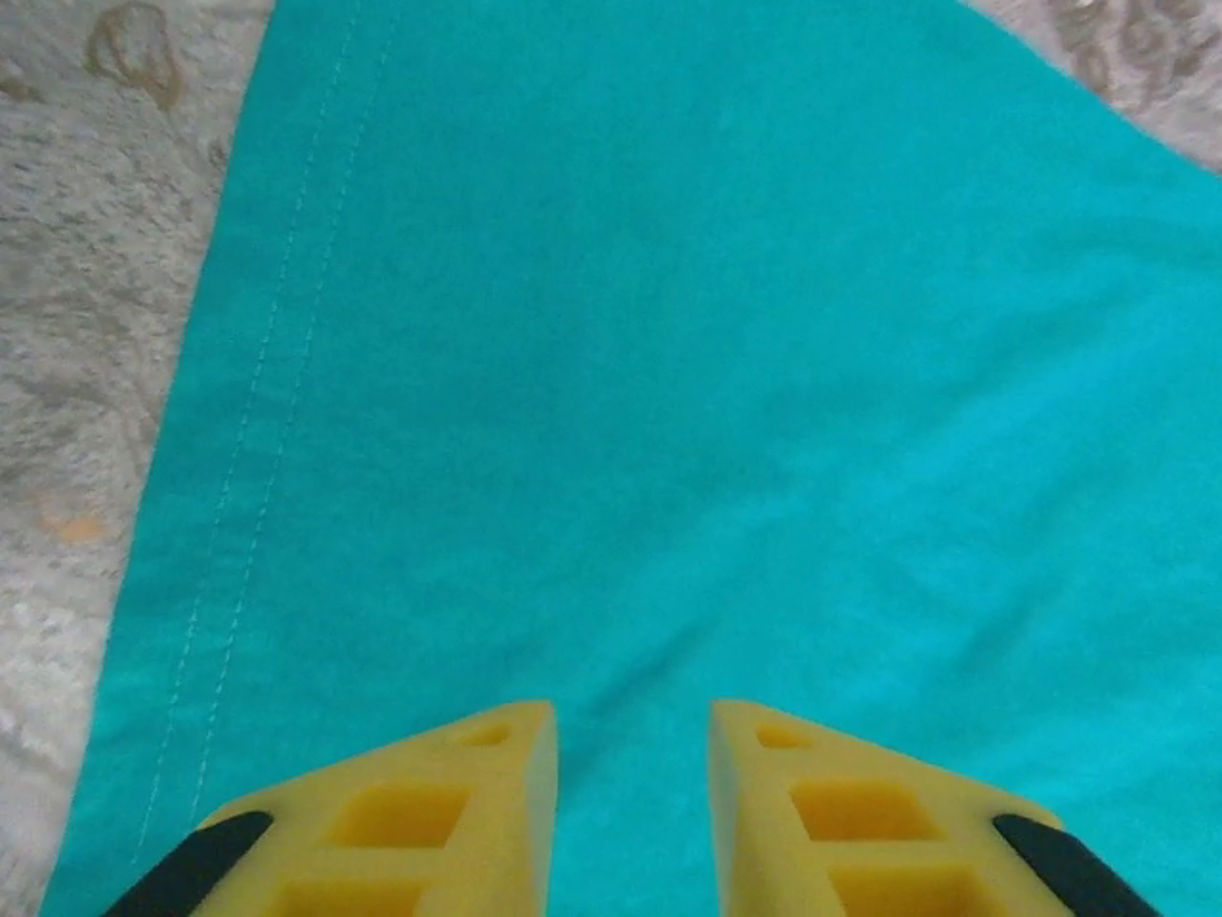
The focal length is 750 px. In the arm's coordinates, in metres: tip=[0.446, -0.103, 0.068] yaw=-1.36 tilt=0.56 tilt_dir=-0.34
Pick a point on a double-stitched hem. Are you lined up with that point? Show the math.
Double-stitched hem: pixel (239, 461)
Going straight down, the gripper lands at: (551, 657)
Error right in the picture ≈ -0.052 m
Error up in the picture ≈ 0.036 m
Picture right, in the arm's axes = (cos(yaw), sin(yaw)) = (cos(-1.36), sin(-1.36)) = (0.209, -0.978)
Picture up, in the arm's axes = (-sin(yaw), cos(yaw)) = (0.978, 0.209)
Move = error right · picture right + error up · picture up = -0.052 · (0.209, -0.978) + 0.036 · (0.978, 0.209) = (0.024, 0.058) m
New position = tip + move = (0.446, -0.103) + (0.024, 0.058) = (0.470, -0.045) m
Length of the move = √(0.024² + 0.058²) = 0.063 m
Lined up (within 0.02 m)? 0.063 ≥ 0.02, so no
